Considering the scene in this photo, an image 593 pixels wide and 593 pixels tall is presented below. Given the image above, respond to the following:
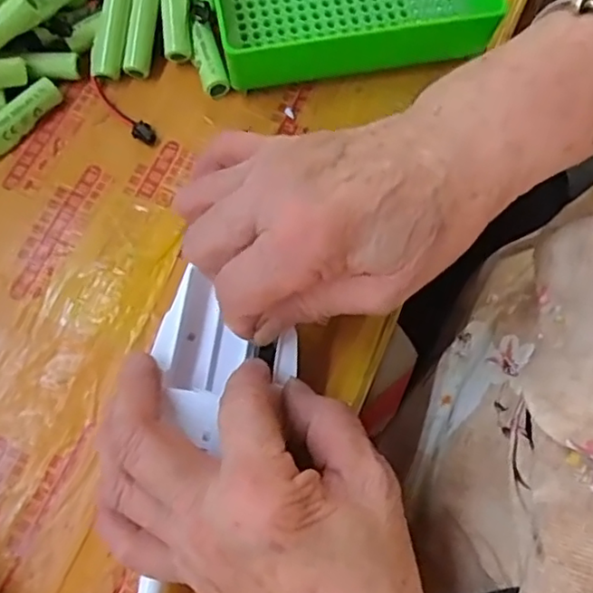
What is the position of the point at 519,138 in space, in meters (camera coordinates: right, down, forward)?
(0.081, -0.057, 0.227)

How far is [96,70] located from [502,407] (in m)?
0.272

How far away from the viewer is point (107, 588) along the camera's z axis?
267mm

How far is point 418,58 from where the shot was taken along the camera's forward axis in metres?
0.338

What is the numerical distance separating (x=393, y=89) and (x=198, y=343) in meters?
0.181

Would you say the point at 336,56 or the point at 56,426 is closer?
the point at 56,426

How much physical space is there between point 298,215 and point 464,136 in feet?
0.227

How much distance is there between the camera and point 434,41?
1.077 feet

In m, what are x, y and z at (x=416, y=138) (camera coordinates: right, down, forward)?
(0.045, -0.059, 0.235)

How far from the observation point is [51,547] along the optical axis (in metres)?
0.268

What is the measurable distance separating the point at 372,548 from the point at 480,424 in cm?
10.9

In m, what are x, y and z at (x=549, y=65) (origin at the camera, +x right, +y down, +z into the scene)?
(0.095, -0.086, 0.234)

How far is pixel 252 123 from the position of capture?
1.111ft

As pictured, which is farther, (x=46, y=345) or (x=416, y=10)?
(x=416, y=10)

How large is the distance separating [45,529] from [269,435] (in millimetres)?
125

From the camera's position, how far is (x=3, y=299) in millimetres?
304

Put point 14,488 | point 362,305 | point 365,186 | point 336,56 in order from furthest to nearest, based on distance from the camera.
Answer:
1. point 336,56
2. point 14,488
3. point 362,305
4. point 365,186

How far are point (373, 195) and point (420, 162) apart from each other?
0.93 inches

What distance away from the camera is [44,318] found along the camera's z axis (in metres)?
0.303

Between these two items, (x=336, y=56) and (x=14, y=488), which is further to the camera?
(x=336, y=56)

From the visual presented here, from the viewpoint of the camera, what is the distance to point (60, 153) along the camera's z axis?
331 mm

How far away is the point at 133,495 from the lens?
228 millimetres

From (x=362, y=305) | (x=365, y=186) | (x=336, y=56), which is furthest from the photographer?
(x=336, y=56)
